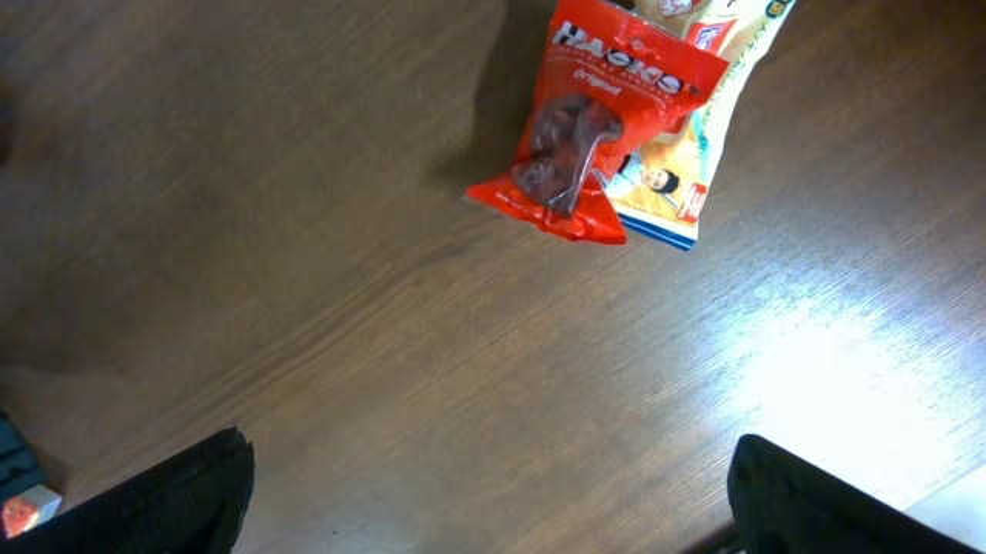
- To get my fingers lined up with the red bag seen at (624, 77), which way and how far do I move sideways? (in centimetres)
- 8.2 cm right
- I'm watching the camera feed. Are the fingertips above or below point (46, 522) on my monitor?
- above
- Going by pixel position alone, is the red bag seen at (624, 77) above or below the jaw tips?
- above
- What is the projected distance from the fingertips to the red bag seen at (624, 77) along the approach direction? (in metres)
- 0.258 m
